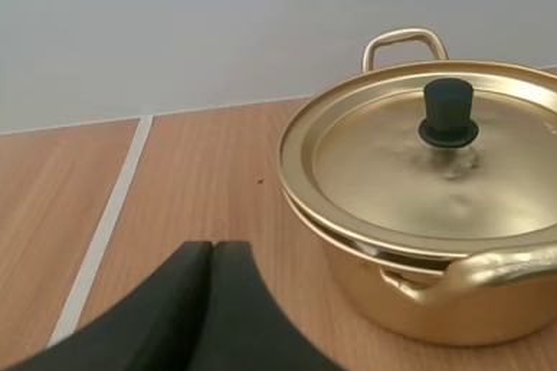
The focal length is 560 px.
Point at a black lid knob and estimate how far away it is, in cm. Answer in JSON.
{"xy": [445, 127], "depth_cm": 26.2}
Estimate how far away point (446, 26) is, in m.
0.457
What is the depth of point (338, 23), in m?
0.458
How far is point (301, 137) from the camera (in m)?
0.299
